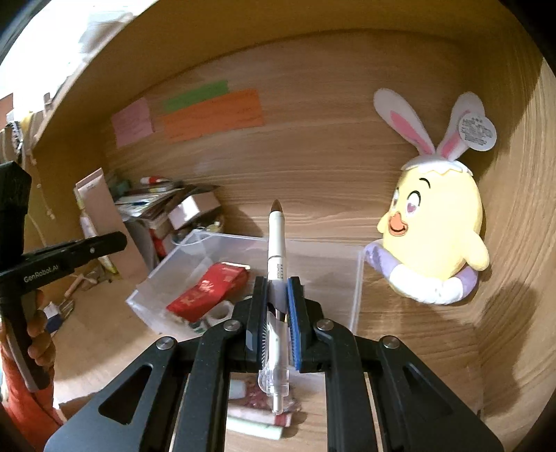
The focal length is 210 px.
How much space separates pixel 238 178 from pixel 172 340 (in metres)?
0.336

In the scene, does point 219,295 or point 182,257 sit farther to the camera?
point 182,257

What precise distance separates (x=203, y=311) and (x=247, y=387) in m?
0.106

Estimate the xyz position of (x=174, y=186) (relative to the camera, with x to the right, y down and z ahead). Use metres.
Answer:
(-0.201, -0.089, 0.395)

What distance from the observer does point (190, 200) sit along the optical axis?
1.126 feet

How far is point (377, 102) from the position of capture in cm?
23.0

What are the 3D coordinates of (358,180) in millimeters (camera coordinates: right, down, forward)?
(133, -79, 313)

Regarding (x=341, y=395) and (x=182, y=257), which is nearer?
(x=341, y=395)

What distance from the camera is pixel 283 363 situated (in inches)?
3.79

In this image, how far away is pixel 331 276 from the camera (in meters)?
0.283

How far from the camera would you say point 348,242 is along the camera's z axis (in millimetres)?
378

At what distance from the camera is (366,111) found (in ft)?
0.821

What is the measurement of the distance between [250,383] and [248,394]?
15 millimetres

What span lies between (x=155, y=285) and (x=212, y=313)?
91mm

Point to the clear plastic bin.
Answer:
(358, 278)

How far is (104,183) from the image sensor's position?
0.495 ft

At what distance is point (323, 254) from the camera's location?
26.7 cm

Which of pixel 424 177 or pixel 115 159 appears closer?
pixel 424 177

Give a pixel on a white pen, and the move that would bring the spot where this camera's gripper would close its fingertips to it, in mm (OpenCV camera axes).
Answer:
[276,271], offset (0, -13, -9)
